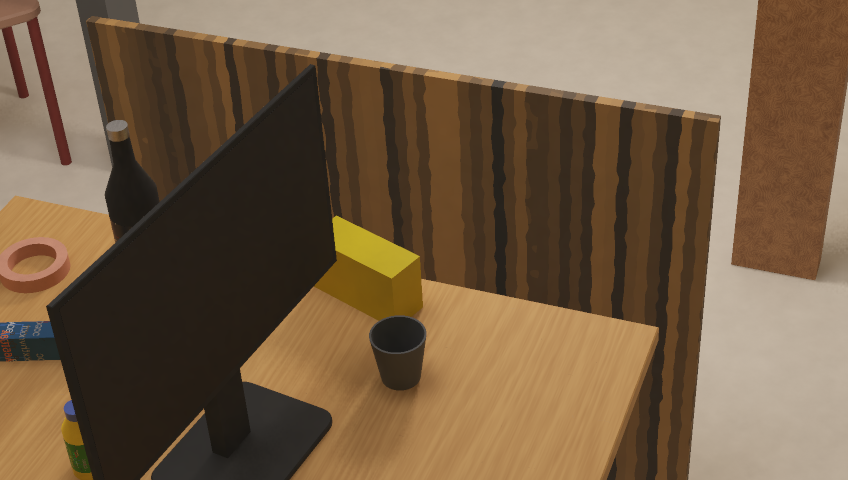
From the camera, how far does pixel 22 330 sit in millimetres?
2152

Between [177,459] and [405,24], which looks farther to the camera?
[405,24]

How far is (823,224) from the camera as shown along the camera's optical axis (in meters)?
3.243

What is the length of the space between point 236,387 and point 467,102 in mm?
710

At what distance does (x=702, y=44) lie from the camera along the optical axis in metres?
4.165

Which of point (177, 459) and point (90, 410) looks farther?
point (177, 459)

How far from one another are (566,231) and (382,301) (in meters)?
0.475

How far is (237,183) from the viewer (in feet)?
5.898

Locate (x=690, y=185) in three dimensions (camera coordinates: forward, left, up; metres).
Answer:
(2.367, -0.425, 0.087)

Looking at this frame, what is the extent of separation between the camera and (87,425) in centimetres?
165.2

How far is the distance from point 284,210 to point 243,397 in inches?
10.27

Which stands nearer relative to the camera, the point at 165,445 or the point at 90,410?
the point at 90,410

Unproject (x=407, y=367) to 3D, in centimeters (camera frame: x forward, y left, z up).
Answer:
(204.6, 2.3, -17.6)

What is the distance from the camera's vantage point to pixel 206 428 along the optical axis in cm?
202.6

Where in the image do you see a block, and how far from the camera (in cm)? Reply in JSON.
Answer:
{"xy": [372, 273], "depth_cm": 214.5}

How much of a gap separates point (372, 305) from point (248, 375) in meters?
0.211

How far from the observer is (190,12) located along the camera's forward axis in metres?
4.450

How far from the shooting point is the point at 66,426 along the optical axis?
192.8 centimetres
